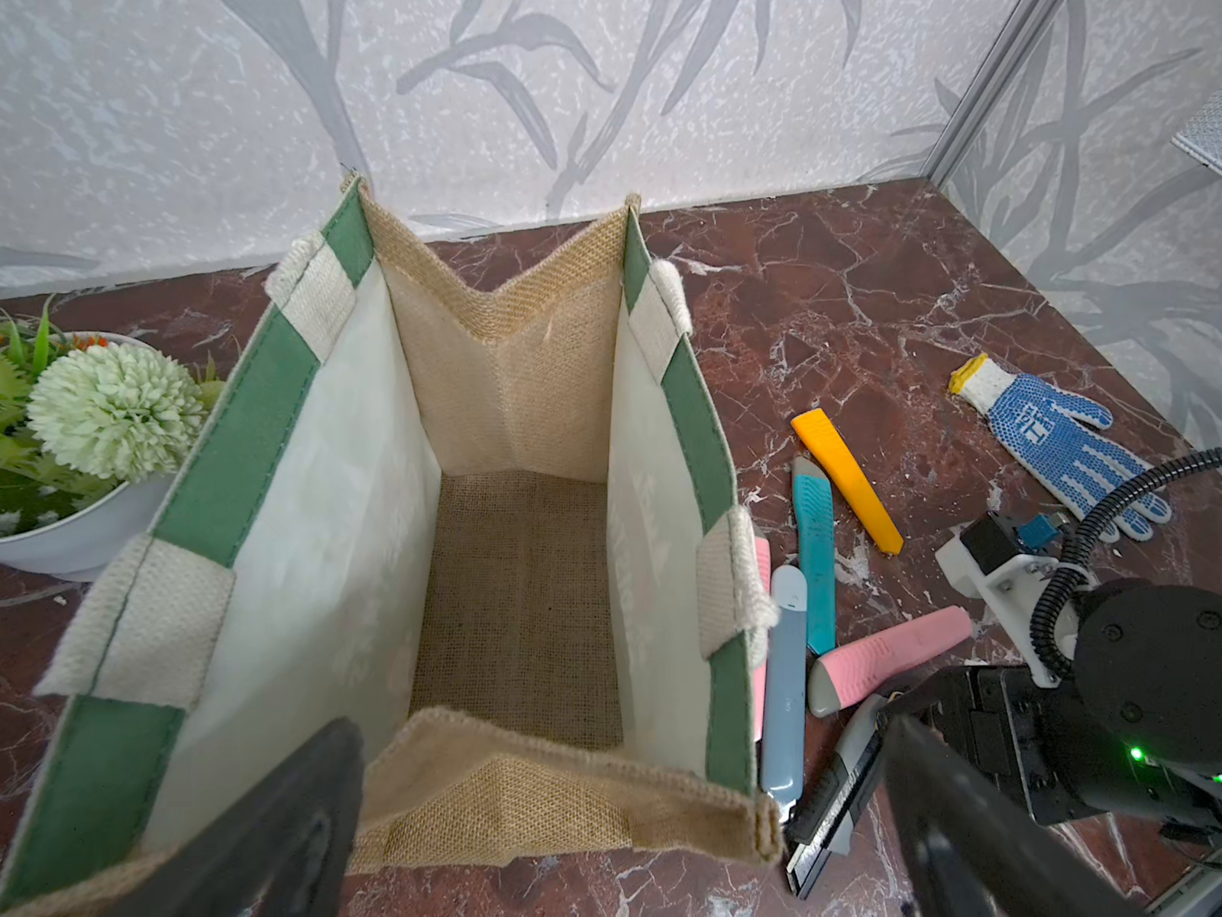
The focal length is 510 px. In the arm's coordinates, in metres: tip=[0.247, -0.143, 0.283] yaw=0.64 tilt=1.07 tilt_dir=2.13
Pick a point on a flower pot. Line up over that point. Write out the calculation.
Flower pot: at (69, 549)
Going straight down, the gripper lands at: (608, 764)
Offset right in the image ≈ -0.268 m
Offset up in the image ≈ 0.100 m
Image right, in the arm's axes = (cos(yaw), sin(yaw)) = (cos(0.64), sin(0.64)) = (0.802, 0.597)
Image up, in the arm's axes = (-sin(yaw), cos(yaw)) = (-0.597, 0.802)
Move = offset right * image right + offset up * image up = -0.268 * (0.802, 0.597) + 0.100 * (-0.597, 0.802) = (-0.275, -0.080) m
New position = tip + move = (0.247, -0.143) + (-0.275, -0.080) = (-0.028, -0.223) m
Distance to move = sqrt((-0.275)^2 + (-0.080)^2) = 0.286 m
Already lined up (within 0.02 m)? 0.286 >= 0.02, so no
